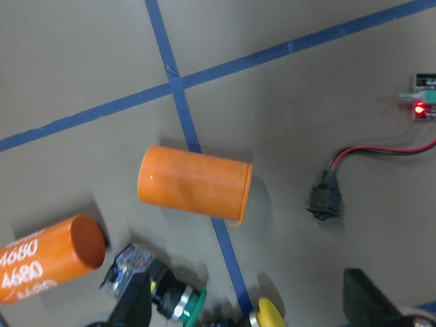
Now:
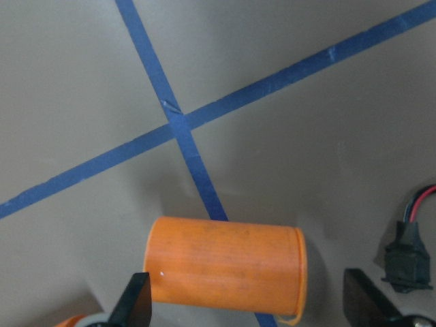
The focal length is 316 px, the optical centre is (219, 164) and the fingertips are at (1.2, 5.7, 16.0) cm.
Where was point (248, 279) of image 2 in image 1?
[209, 188]
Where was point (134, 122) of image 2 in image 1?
[144, 78]
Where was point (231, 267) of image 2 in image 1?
[198, 178]
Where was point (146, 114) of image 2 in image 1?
[153, 74]
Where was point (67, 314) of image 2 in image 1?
[74, 217]
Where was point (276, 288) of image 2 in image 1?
[227, 198]
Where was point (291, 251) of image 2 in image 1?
[240, 174]
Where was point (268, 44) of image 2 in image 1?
[247, 34]
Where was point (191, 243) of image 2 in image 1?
[174, 160]
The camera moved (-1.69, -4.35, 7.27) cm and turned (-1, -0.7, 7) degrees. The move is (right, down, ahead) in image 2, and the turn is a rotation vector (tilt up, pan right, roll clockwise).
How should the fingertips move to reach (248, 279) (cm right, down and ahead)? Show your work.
Match in image 1: (209, 188)
Lens distortion: small
Corrected for the turn = (209, 188) rotated by (1, 0.7, -7) degrees = (216, 183)
Parallax in y = 183 - 279 = -96 px
Pixels from centre = 183 - 164 = 19 px
Depth = (focal length * move down - pixels from centre * move ahead) / parallax = (316 * (-4.35) - 19 * 7.27) / (-96) = (-1374.6 - 138.13) / (-96) = -1512.73 / (-96) = 15.8 cm
Right of the camera = (x - centre x) * depth / focal length = (248 - 219) * 15.8 / 316 = 1.5 cm
Down from the camera = (y - centre y) * depth / focal length = (279 - 164) * 15.8 / 316 = 5.8 cm
From the fingertips = (right, down, depth) - fingertips = (1.5, 5.8, 15.8) - (1.2, 5.7, 16.0) = (0.3, 0.1, -0.2) cm
Would the fingertips close on that exact spot? yes
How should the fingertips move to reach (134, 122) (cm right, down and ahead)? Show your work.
Match in image 1: (144, 78)
Lens distortion: small
Corrected for the turn = (144, 78) rotated by (1, 0.7, -7) degrees = (137, 82)
Parallax in y = 82 - 122 = -40 px
Pixels from centre = 82 - 164 = -82 px
Depth = (focal length * move down - pixels from centre * move ahead) / parallax = (316 * (-4.35) - (-82) * 7.27) / (-40) = (-1374.6 - (-596.14)) / (-40) = -778.46 / (-40) = 19.5 cm
Right of the camera = (x - centre x) * depth / focal length = (134 - 219) * 19.5 / 316 = -5.2 cm
Down from the camera = (y - centre y) * depth / focal length = (122 - 164) * 19.5 / 316 = -2.6 cm
From the fingertips = (right, down, depth) - fingertips = (-5.2, -2.6, 19.5) - (1.2, 5.7, 16.0) = (-6.4, -8.3, 3.5) cm
Would the fingertips close on that exact spot? no
